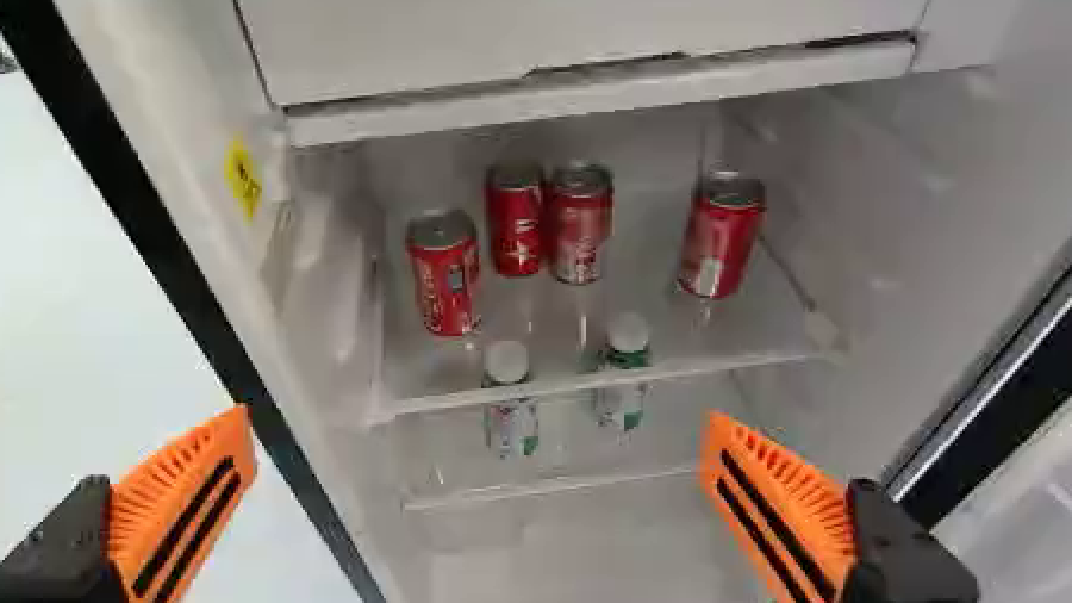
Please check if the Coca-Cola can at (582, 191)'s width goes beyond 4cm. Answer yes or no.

yes

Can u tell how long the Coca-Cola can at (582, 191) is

Somewhere around 10.8cm.

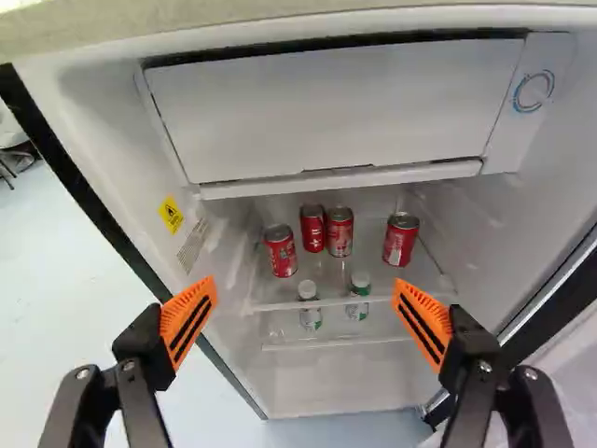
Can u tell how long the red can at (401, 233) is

Somewhere around 10.8cm.

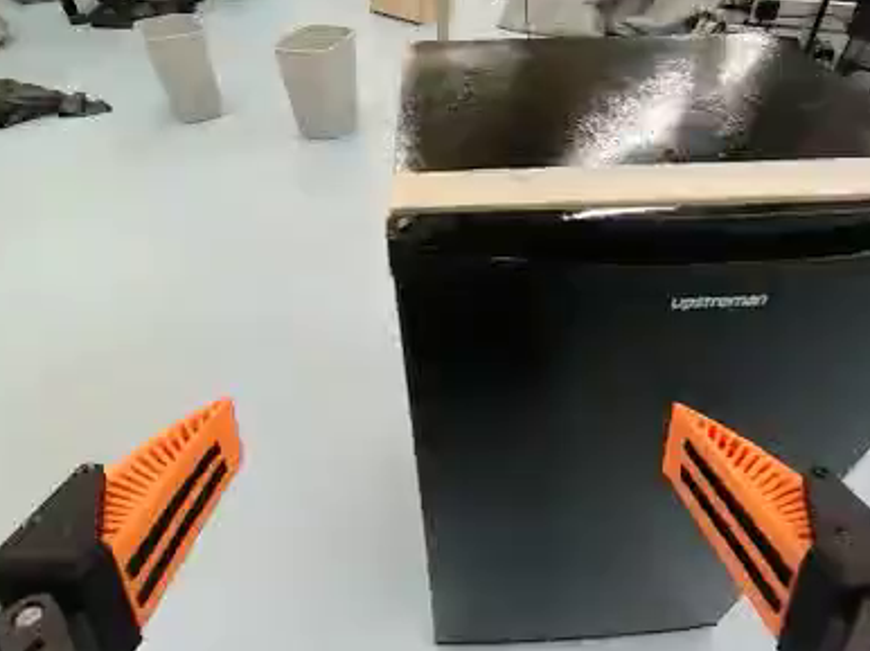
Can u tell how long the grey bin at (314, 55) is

Somewhere around 44.5cm.

